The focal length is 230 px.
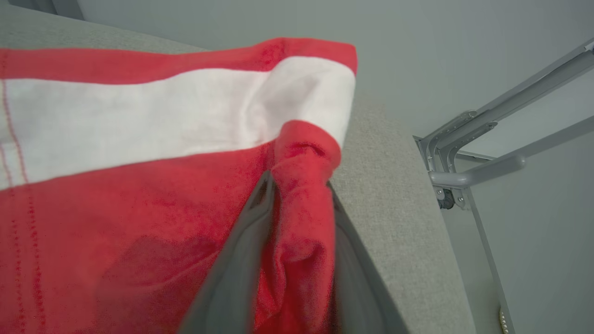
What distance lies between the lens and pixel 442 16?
0.377 meters

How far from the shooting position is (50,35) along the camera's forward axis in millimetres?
162

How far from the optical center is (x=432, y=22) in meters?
0.386

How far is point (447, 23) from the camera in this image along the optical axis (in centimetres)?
38.6
